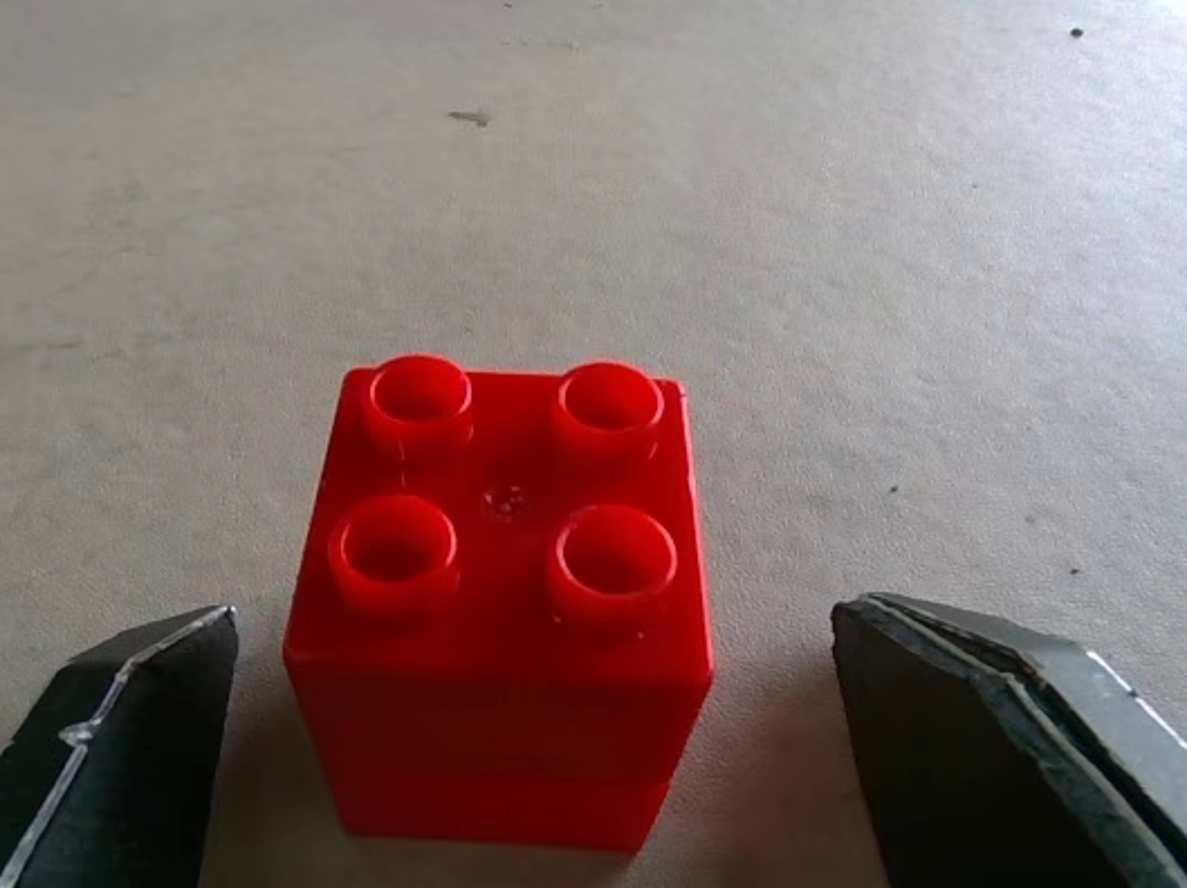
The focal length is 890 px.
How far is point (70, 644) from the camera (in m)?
0.11
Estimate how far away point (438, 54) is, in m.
0.20
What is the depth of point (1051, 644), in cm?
7.4
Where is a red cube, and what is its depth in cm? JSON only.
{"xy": [501, 637], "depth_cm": 7.1}
